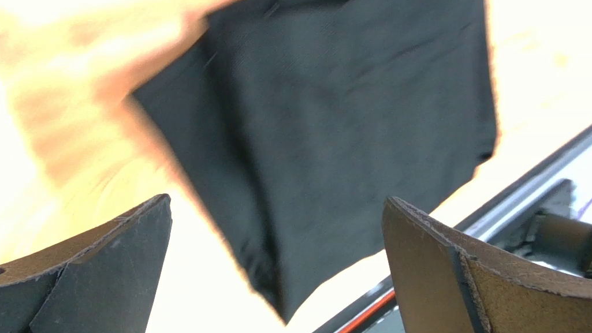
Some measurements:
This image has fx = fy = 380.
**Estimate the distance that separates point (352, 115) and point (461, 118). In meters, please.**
0.139 m

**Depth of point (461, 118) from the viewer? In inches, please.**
14.3 in

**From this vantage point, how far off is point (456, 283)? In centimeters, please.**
8.9 cm

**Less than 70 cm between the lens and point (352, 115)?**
yes

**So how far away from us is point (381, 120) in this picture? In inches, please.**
12.0 in

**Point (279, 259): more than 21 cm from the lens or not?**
yes

